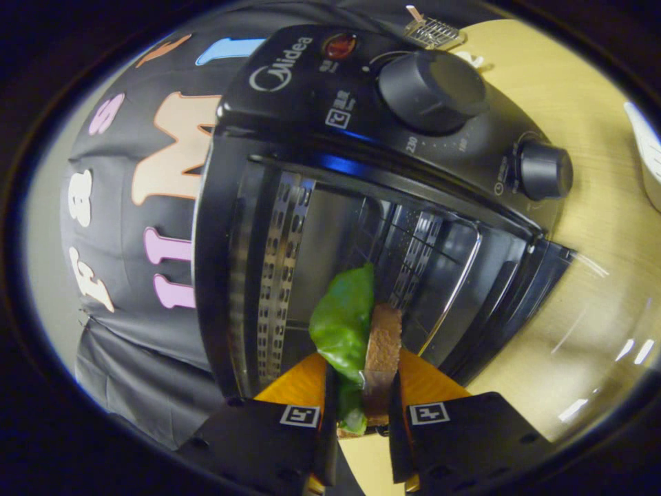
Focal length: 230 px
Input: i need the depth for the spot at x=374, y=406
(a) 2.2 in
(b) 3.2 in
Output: b
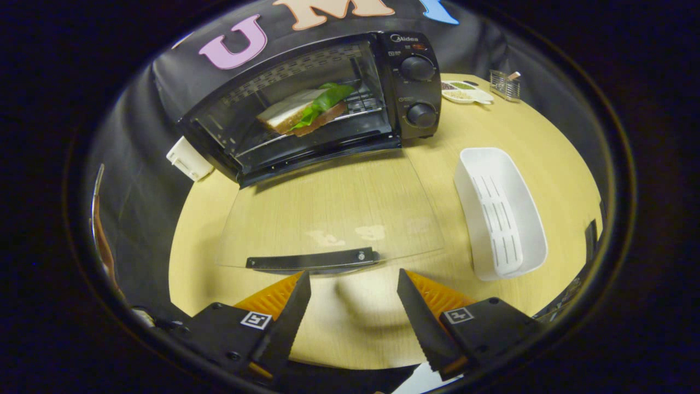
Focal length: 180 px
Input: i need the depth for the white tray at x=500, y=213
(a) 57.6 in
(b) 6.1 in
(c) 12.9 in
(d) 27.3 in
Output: b
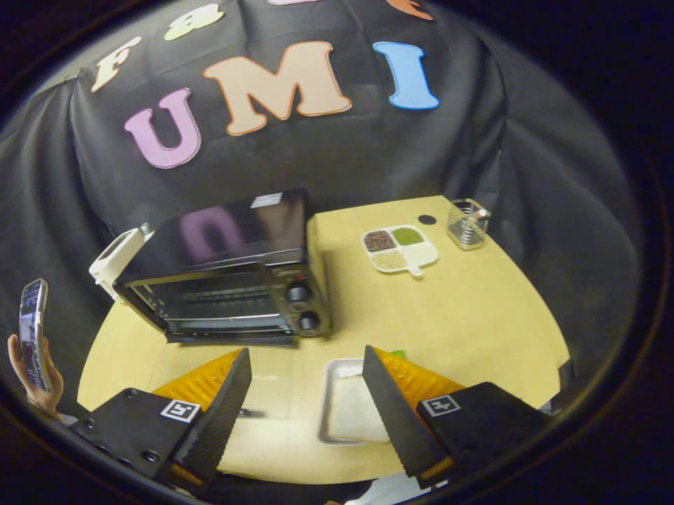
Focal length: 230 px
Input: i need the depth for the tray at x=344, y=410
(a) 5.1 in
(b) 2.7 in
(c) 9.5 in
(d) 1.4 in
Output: c
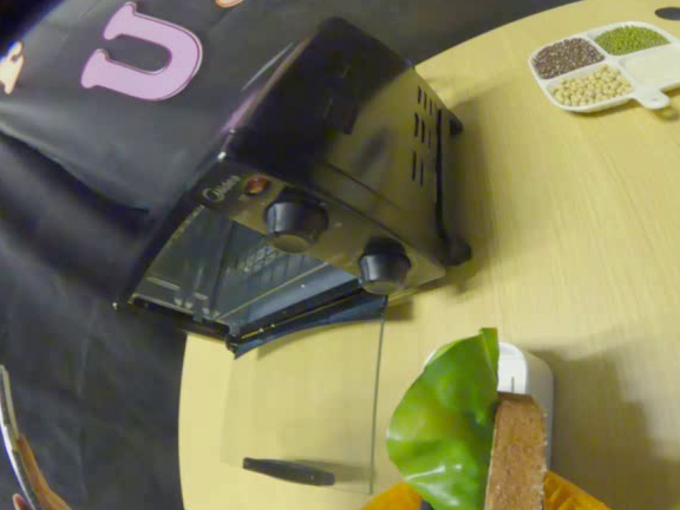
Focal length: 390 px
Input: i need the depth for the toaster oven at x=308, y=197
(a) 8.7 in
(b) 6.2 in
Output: a
